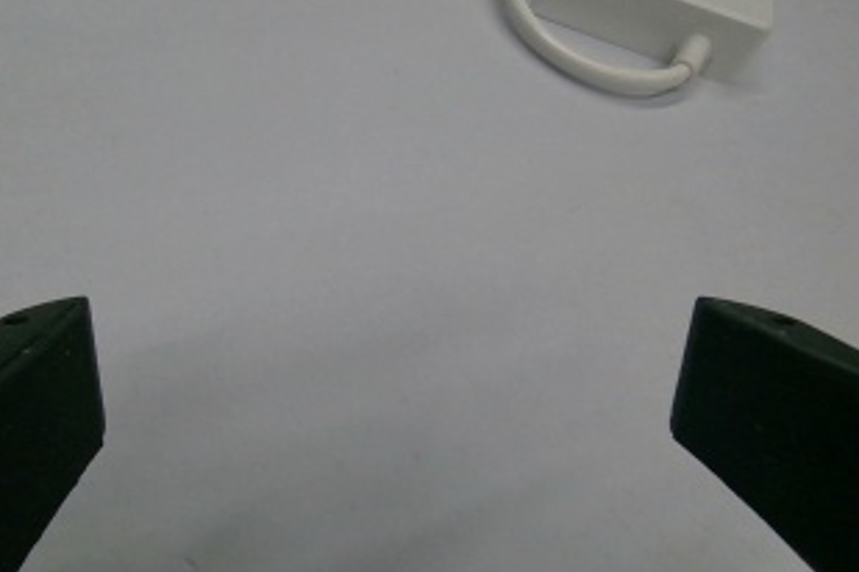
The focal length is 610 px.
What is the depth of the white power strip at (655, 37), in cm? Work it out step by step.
Real size: about 8.8 cm
Edge pixels: (524, 37), (763, 37)
Apparent size = 763 - 524 = 239 px
Depth = focal length * real size / apparent size = 610 * 8.8 / 239 = 22.5 cm
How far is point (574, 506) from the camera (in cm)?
13.5
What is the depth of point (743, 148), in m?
0.216
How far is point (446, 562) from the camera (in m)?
0.125
